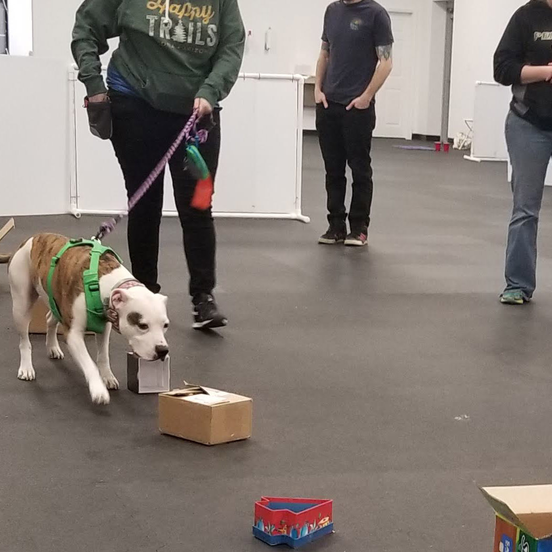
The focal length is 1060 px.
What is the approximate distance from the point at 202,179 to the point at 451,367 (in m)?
1.18

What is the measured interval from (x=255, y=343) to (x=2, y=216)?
3847 mm

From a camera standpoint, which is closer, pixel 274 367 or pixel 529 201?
pixel 274 367

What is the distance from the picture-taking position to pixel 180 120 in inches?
163

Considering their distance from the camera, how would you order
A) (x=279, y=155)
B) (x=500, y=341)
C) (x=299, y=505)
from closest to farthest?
(x=299, y=505) → (x=500, y=341) → (x=279, y=155)

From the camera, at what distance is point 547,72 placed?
182 inches

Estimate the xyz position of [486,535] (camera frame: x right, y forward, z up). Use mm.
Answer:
(474, 2391, -585)

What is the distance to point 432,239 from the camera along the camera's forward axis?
724 cm

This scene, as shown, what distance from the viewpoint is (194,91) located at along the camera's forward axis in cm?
409

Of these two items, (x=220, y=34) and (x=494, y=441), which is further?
(x=220, y=34)

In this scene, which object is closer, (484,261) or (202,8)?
(202,8)

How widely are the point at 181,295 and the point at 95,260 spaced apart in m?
1.77

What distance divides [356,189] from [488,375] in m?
2.96

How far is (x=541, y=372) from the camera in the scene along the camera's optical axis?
151 inches

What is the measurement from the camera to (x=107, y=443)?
9.66ft

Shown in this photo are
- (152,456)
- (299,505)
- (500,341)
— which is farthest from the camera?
(500,341)

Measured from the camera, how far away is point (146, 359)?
3.15 meters

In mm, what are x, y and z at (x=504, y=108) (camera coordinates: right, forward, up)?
(3292, 15221, 2409)

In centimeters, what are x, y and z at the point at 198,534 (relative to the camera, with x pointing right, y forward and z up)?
(-17, 233, -57)

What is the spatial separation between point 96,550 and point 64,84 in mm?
5755

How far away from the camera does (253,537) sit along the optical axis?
7.67 ft

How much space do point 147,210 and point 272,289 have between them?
1232mm

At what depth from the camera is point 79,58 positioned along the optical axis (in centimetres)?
400
